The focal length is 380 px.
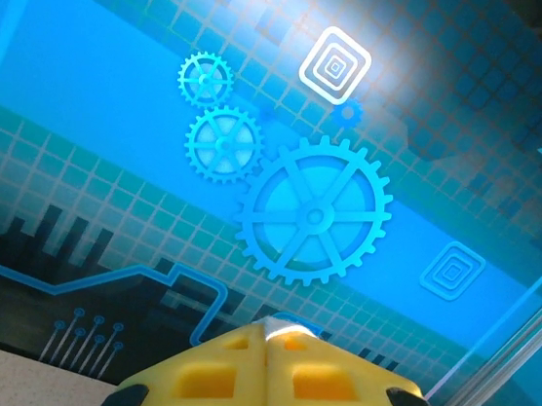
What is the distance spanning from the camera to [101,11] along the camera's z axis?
19.38 inches

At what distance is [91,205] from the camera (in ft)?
1.932

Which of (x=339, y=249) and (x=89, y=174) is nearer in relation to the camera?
(x=89, y=174)

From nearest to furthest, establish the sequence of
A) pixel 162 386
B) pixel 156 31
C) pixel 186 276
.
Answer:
pixel 162 386 → pixel 156 31 → pixel 186 276

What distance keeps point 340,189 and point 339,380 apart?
604mm

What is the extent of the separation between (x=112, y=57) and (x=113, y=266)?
1.093 feet

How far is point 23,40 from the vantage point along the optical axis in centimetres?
48.7

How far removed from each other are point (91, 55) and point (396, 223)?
571 millimetres

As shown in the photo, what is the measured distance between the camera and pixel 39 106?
52.1 cm

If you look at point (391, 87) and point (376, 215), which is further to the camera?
point (376, 215)

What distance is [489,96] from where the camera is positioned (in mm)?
642

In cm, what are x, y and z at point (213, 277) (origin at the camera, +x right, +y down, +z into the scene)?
(-10.3, 13.5, 68.0)

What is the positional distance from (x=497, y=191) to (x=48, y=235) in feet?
2.609

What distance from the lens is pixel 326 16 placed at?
0.547 metres

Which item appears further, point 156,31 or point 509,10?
point 509,10

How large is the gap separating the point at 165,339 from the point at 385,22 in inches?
25.95

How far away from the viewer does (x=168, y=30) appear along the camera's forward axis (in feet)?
1.695

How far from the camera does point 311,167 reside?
636 millimetres

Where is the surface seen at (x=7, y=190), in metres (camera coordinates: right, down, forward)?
(-0.396, -0.019, 0.555)

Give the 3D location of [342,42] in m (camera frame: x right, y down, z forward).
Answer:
(0.106, -0.238, 0.565)

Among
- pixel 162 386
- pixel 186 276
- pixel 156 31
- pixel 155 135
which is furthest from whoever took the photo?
pixel 186 276

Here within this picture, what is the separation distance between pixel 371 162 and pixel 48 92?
1.664ft

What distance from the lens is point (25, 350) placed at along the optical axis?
2.163ft
